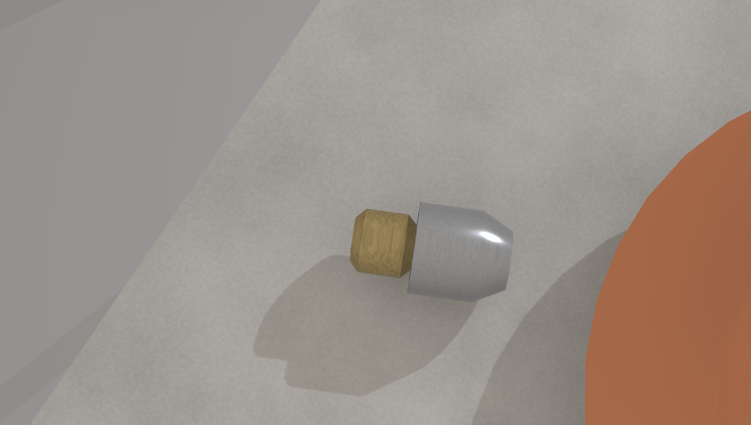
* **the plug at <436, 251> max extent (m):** 0.04
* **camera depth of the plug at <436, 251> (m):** 0.28
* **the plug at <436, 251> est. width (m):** 0.02
